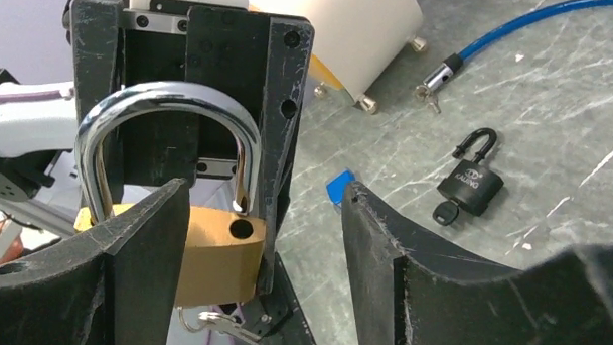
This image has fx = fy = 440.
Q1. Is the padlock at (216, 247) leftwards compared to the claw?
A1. yep

